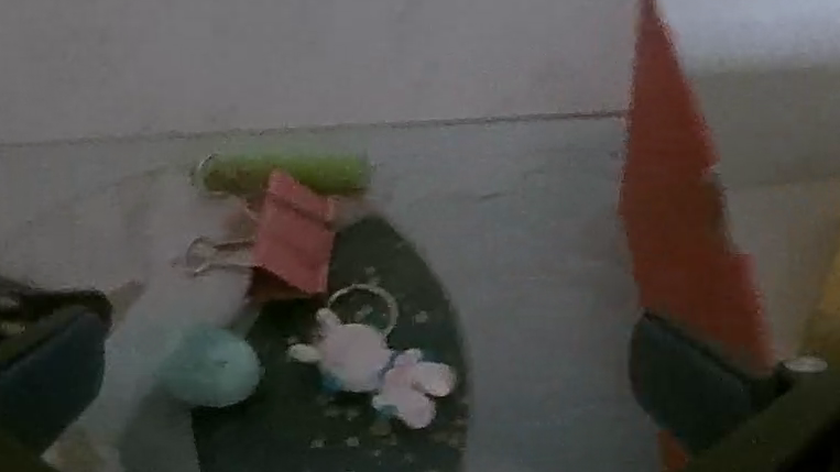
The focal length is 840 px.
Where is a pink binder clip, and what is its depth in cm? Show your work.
Pixel: (292, 230)
Opposite edges: (249, 288), (295, 180)
Span in the image = sqrt((295 - 249)**2 + (288 - 180)**2) = 117 px
Physical span ~ 4.6 cm
Distance = focal length * physical span / span in the image = 840 * 4.6 / 117 = 33.0 cm
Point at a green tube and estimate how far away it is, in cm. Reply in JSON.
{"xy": [301, 166], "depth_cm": 34.1}
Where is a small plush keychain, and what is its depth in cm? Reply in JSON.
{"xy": [378, 362], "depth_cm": 27.0}
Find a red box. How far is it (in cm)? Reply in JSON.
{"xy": [686, 189], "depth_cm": 21.9}
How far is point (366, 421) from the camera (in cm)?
26.5
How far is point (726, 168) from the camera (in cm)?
29.7
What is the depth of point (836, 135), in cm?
28.0
